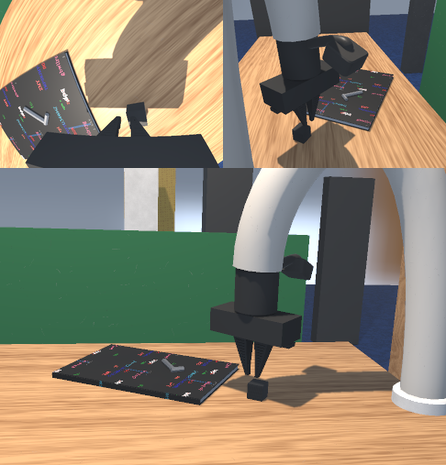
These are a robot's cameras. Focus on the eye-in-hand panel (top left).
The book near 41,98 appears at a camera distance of 19.5 centimetres.
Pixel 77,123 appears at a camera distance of 19.7 centimetres.
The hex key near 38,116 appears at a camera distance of 20.2 centimetres.
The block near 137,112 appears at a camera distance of 16.0 centimetres.
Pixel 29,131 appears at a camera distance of 22.6 centimetres.
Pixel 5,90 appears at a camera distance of 20.7 centimetres.
